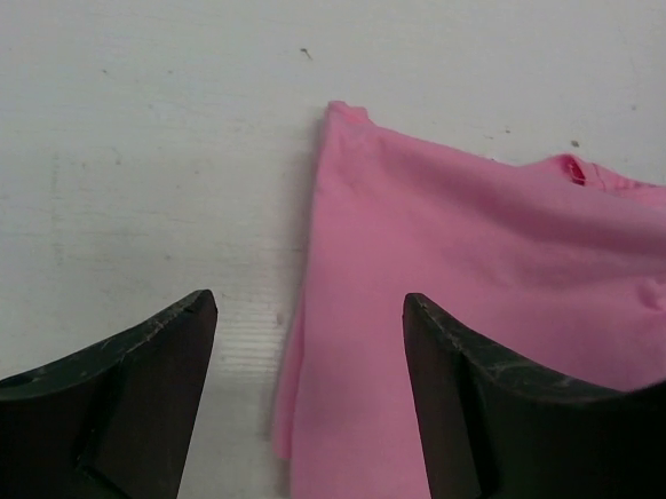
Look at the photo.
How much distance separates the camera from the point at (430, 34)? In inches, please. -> 13.0 inches.
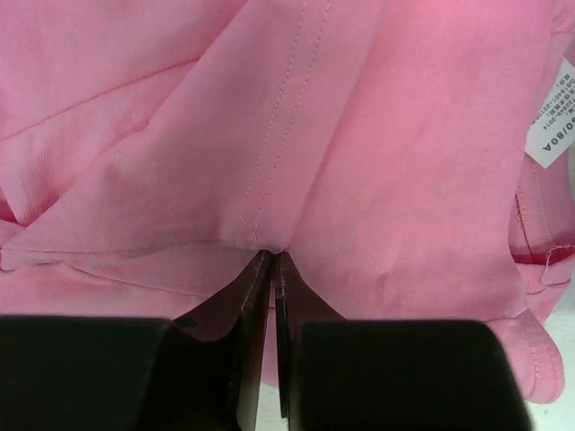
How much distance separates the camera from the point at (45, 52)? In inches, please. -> 4.4 inches.
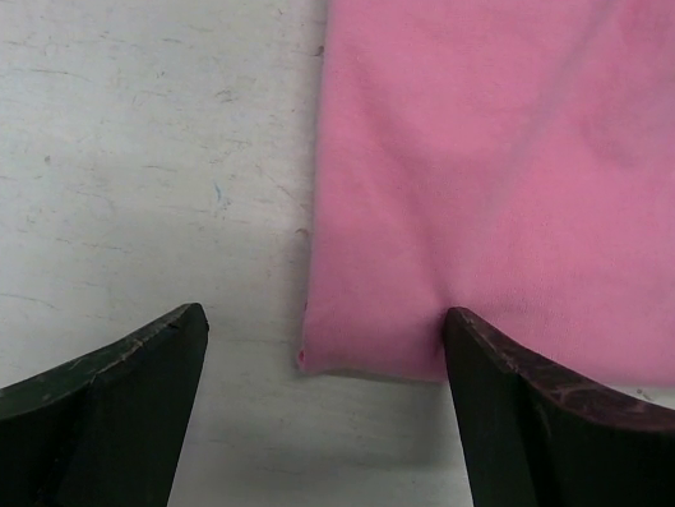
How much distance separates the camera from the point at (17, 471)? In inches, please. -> 2.6 inches.
